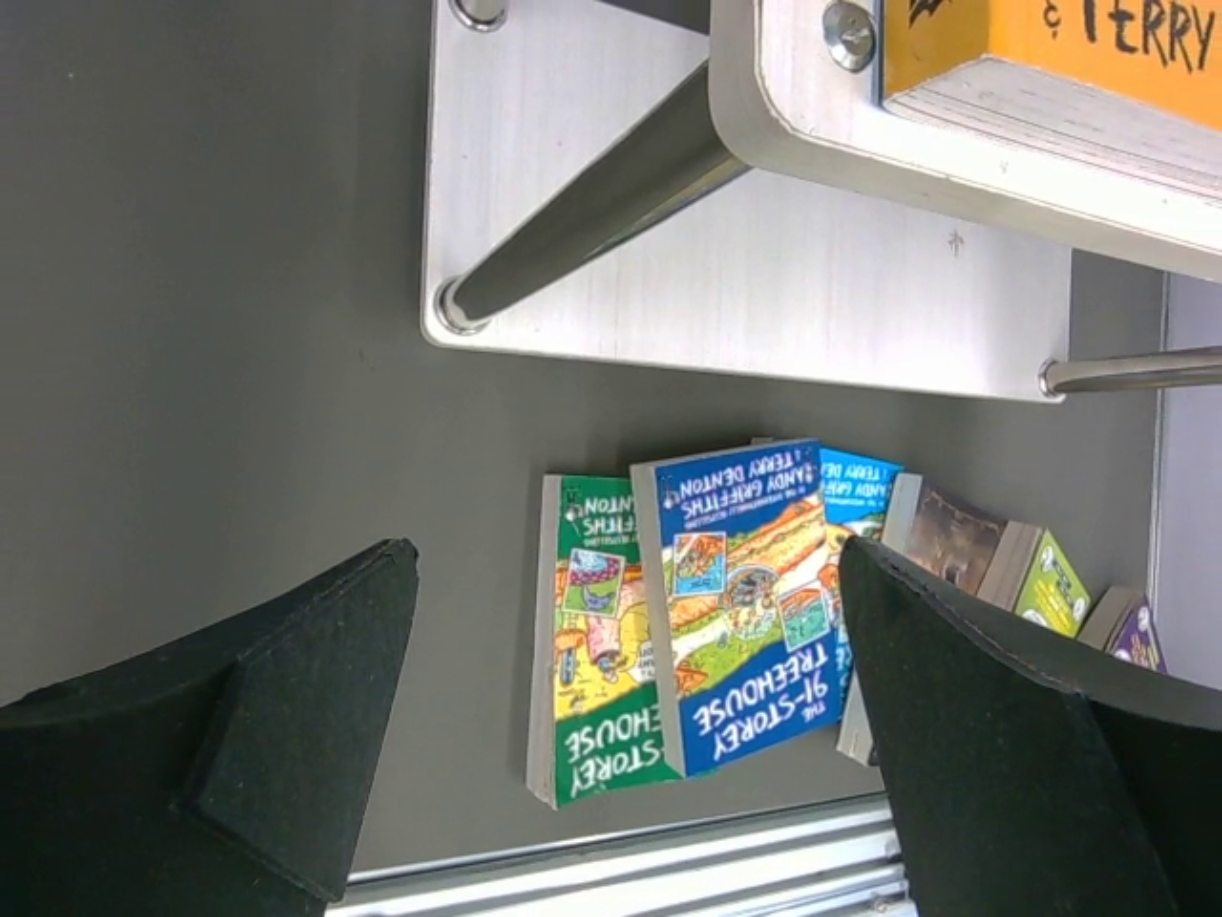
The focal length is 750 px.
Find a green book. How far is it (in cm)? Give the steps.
Pixel: (596, 725)
Edges: (554, 477), (604, 792)
Size in the image = sqrt((604 - 554)^2 + (792 - 477)^2) = 319 px
Actual size: about 20.1 cm
Distance from the camera = focal length * actual size / size in the image = 750 * 20.1 / 319 = 47.3 cm
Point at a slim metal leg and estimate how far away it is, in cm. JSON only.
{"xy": [673, 157], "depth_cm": 17.1}
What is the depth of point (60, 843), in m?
0.060
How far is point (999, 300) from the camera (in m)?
0.557
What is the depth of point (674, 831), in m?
0.519
